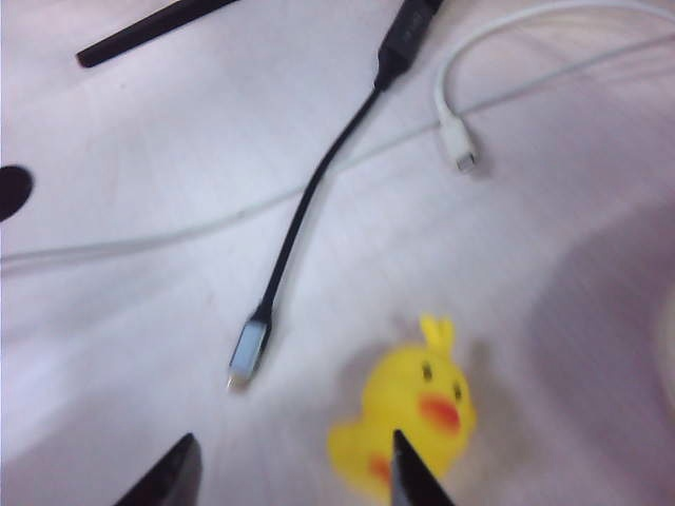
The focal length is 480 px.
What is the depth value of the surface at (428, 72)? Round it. 0.27 m.
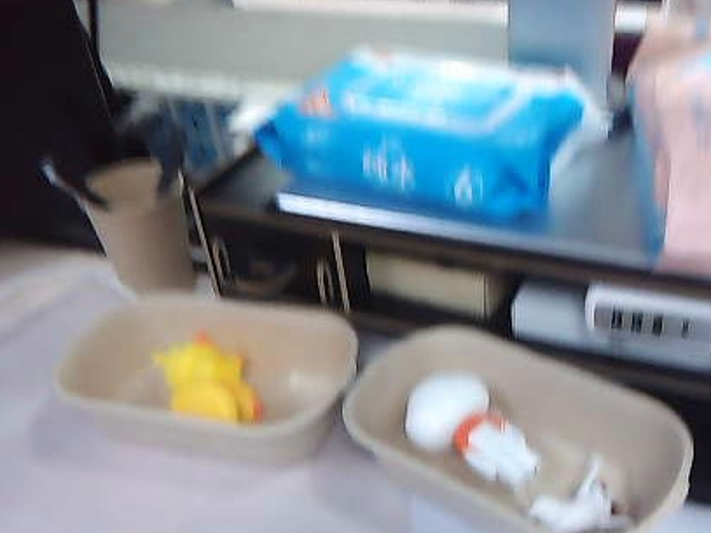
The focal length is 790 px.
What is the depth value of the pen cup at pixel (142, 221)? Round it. 0.59 m.
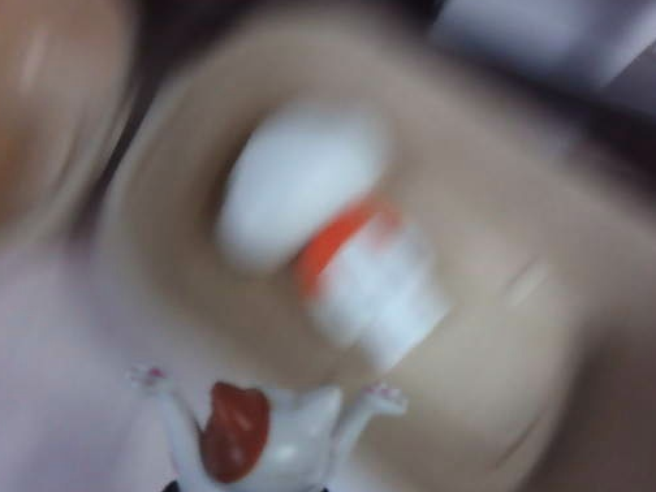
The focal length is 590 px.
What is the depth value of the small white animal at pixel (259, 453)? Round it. 0.09 m.
